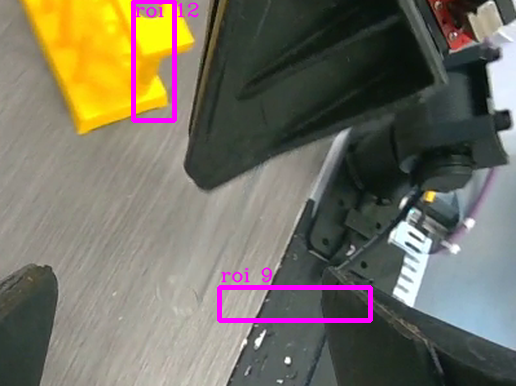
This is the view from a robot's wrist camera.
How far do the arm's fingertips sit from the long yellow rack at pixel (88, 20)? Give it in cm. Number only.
31.6
